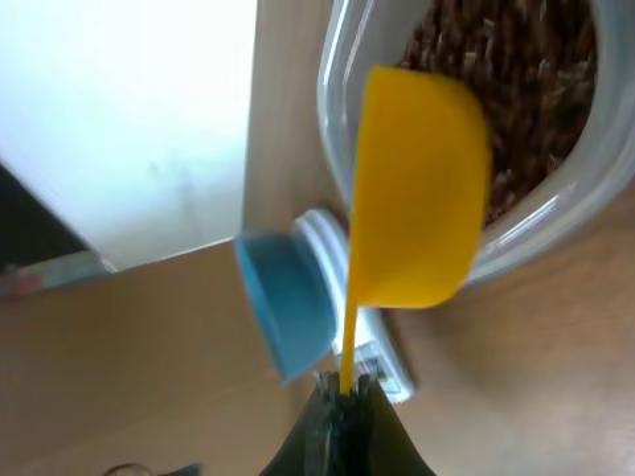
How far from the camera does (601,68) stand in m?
0.077

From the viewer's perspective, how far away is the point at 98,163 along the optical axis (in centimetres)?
74.4

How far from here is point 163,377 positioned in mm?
1179

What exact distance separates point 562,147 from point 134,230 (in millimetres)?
1052

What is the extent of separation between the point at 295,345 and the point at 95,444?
3.189 feet

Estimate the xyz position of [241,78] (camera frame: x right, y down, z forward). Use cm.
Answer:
(-11.3, -24.0, 65.6)

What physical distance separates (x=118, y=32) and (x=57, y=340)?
36.93 inches

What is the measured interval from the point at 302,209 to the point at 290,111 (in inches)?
5.35

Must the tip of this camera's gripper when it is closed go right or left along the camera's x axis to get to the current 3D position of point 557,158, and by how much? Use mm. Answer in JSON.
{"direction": "right", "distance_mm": 67}

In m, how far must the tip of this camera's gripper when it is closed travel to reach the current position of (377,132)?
0.059

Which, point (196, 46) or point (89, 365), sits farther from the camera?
point (89, 365)

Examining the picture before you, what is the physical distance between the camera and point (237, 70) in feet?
2.093

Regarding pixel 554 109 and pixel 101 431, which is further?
pixel 101 431

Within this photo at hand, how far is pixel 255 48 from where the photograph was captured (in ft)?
1.963

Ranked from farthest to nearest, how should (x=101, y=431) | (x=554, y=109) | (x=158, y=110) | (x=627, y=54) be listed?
(x=101, y=431), (x=158, y=110), (x=554, y=109), (x=627, y=54)

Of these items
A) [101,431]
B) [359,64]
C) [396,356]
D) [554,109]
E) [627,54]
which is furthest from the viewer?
[101,431]

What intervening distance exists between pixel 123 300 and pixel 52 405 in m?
0.295

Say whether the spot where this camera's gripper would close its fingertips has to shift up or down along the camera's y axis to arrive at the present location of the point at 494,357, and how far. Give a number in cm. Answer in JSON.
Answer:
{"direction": "down", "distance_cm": 4.2}

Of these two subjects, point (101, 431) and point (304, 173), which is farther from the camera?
point (101, 431)

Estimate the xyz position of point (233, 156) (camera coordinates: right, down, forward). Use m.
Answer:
(-0.165, -0.162, 0.873)

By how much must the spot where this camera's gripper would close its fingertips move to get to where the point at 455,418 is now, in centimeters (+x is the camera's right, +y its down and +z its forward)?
(10.3, 11.1, 24.2)

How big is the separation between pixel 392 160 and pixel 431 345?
275 millimetres

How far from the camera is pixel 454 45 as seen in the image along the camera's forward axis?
0.527 ft

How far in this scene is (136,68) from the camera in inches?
22.46

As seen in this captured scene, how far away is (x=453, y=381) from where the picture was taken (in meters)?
0.322

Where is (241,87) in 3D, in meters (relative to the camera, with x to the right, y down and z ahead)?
(-0.116, -0.233, 0.676)

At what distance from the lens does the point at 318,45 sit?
0.394 m
